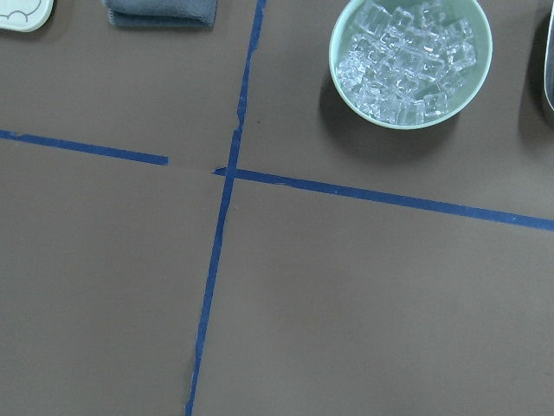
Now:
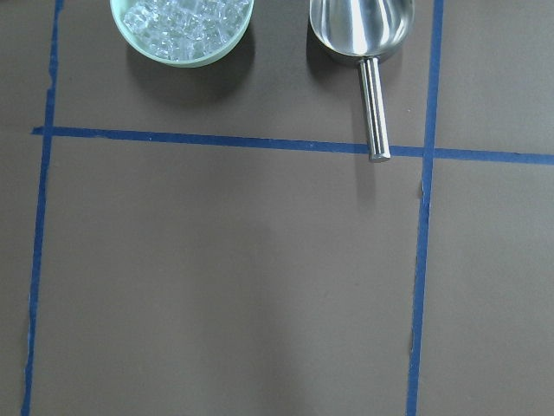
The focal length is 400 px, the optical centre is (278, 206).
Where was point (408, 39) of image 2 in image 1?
out of view
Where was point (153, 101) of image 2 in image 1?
[342, 154]
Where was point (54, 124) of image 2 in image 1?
[238, 166]
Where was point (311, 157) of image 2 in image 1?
[511, 231]
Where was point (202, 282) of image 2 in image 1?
[375, 347]
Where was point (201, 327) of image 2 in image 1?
[370, 392]
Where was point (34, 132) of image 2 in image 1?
[216, 172]
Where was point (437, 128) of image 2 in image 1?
out of view
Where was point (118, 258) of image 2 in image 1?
[289, 310]
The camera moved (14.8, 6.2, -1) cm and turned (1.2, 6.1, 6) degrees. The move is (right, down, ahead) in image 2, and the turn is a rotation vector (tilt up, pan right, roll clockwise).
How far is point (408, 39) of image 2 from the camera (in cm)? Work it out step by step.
Same point in image 1: out of view, so can't triangulate
Depth by eye ≈ 40.8 cm
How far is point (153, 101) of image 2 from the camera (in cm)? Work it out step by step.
Same point in image 1: (342, 154)
Lens distortion: small
Corrected for the turn = (342, 154) rotated by (-1.2, -6.1, -6) degrees = (294, 159)
Parallax in x = 294 - 153 = 141 px
Pixels from centre = 294 - 278 = 16 px
Depth = (focal length * move right - pixels from centre * move ahead) / parallax = (400 * 14.8 - 16 * (-1)) / 141 = (5920 - (-16)) / 141 = 5936 / 141 = 42.1 cm
